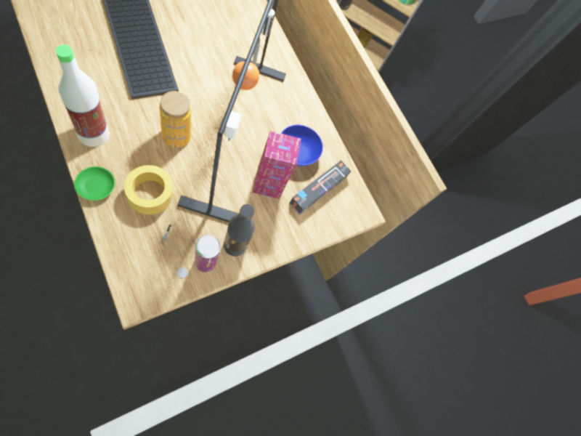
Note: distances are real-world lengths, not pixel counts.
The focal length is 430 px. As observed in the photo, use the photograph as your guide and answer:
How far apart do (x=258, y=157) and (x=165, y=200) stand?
0.295 m

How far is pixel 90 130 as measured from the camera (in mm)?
1032

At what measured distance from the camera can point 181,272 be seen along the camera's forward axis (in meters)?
1.031

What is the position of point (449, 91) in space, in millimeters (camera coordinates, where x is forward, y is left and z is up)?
(2577, -957, 757)

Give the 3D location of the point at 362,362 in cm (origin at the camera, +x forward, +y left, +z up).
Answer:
(186.1, -31.0, -62.8)

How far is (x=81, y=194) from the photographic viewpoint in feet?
3.388

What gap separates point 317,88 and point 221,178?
53.5cm

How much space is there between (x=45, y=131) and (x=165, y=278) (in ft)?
4.330

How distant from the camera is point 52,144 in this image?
190.7 cm

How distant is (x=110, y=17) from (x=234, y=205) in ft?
2.202

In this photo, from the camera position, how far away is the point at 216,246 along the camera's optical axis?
0.937 m

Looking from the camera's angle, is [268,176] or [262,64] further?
[262,64]

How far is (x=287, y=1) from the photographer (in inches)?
57.05

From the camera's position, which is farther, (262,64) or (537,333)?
(537,333)

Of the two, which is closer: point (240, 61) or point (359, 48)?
point (359, 48)

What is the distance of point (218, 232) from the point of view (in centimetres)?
109.0

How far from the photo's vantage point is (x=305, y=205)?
3.699ft
